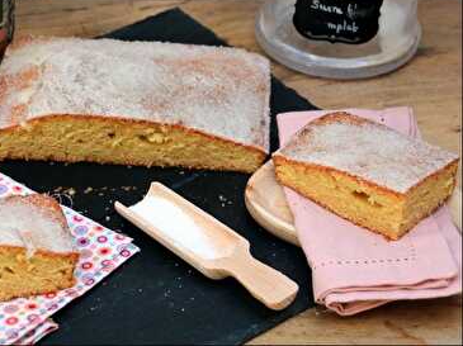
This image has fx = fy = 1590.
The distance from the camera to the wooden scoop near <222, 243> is 111 centimeters.
